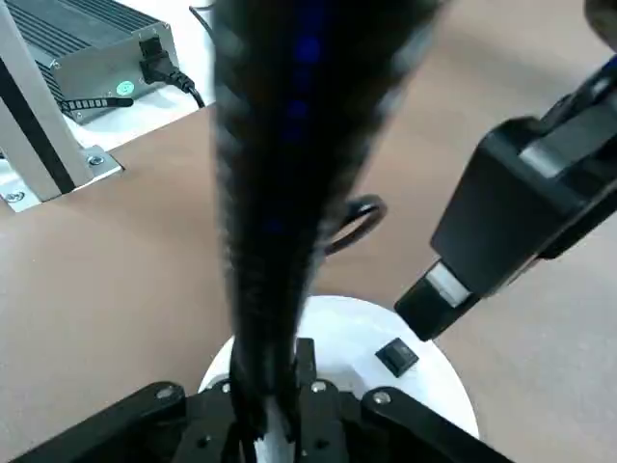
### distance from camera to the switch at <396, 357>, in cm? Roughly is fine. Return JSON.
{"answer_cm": 20}

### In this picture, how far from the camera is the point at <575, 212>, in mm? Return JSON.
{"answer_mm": 84}

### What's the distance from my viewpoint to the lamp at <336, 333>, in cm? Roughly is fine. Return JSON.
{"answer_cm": 21}

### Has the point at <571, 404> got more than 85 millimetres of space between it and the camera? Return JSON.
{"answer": true}

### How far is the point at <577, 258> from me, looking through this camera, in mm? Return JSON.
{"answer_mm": 268}

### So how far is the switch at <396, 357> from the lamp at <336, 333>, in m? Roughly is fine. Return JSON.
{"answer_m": 0.03}

